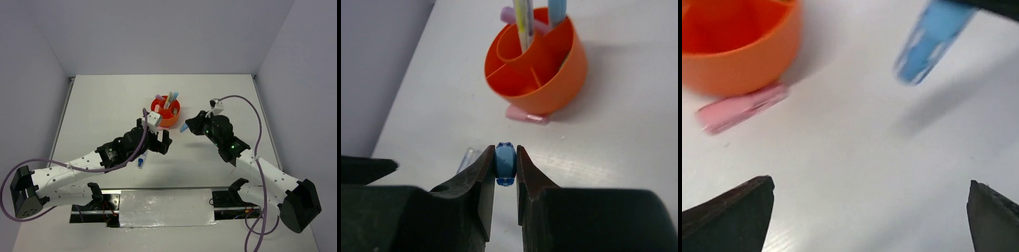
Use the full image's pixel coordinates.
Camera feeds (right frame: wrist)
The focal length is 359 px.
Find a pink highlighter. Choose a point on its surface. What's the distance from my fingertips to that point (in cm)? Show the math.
Where the fingertips would meet: at (867, 187), depth ≈ 14.9 cm
Pink highlighter: at (741, 106), depth ≈ 33.8 cm
Forward = object depth - fingertip depth = 33.8 - 14.9 = 18.9 cm
Right of the fingertips ≈ -12.7 cm
Down from the fingertips ≈ -5.6 cm
Distance = √(forward² + right² + down²) = √(18.9² + (-12.7)² + (-5.6)²) = 23.4 cm
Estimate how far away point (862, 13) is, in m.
0.41
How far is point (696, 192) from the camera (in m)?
0.32
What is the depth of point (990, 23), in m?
0.43
